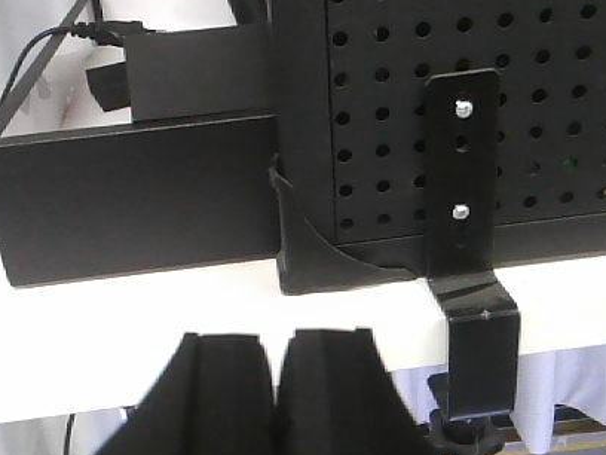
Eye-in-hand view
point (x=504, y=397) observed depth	32.2 cm
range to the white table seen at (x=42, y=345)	30.9 cm
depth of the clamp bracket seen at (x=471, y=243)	31.9 cm
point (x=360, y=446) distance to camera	8.3 cm
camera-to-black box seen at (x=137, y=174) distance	32.5 cm
